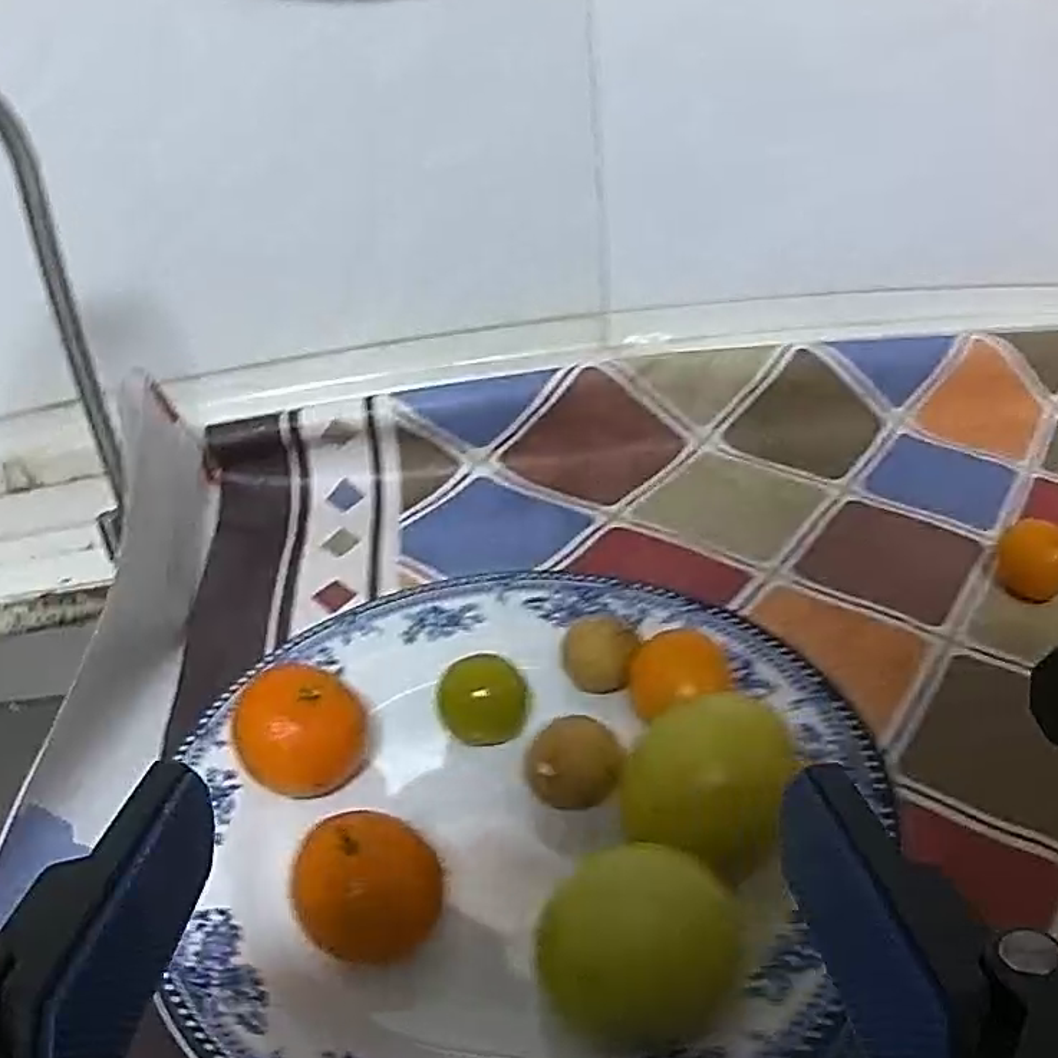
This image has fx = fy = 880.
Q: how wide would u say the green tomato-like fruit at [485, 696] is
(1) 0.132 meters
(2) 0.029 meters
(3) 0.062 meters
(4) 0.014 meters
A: (2) 0.029 meters
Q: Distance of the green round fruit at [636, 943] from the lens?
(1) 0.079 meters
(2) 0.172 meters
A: (2) 0.172 meters
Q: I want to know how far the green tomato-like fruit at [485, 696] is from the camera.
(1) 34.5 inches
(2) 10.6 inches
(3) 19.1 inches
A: (2) 10.6 inches
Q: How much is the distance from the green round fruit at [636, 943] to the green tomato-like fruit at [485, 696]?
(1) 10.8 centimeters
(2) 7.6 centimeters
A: (1) 10.8 centimeters
